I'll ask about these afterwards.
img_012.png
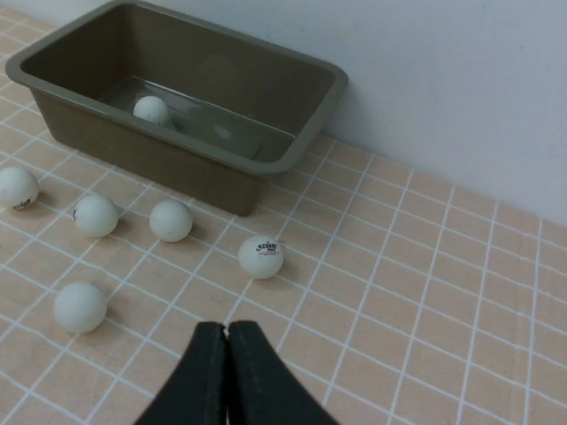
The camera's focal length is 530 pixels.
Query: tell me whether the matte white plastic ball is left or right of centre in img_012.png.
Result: left
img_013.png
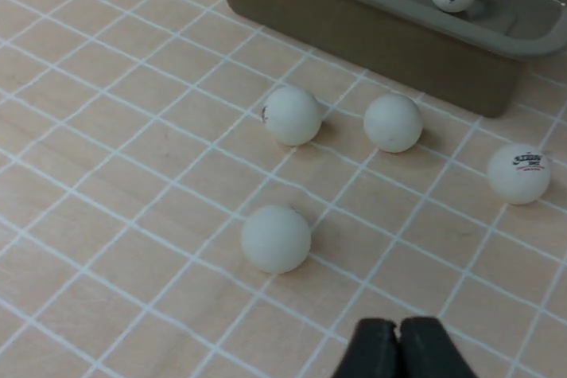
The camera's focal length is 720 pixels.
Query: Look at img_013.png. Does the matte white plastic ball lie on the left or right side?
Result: right
